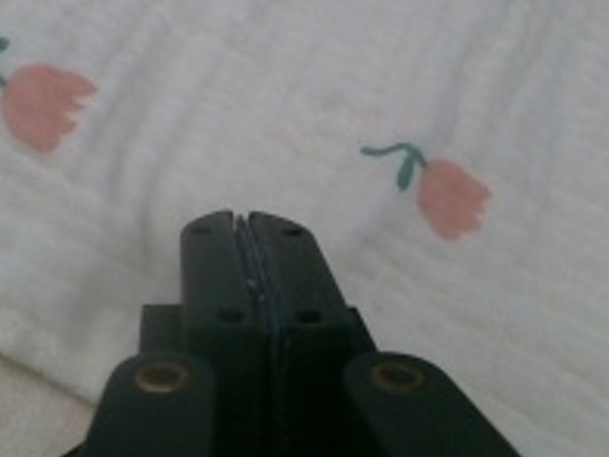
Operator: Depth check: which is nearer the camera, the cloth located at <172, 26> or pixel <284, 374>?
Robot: Pixel <284, 374> is nearer the lens.
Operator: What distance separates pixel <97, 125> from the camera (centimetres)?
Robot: 12 centimetres or so.
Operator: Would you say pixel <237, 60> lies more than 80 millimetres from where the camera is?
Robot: yep
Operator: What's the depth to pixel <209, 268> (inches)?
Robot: About 3 inches.
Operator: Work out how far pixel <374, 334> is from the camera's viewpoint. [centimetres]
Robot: Pixel <374, 334> sits about 12 centimetres away.
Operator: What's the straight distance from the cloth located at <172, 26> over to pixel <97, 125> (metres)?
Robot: ~0.03 metres
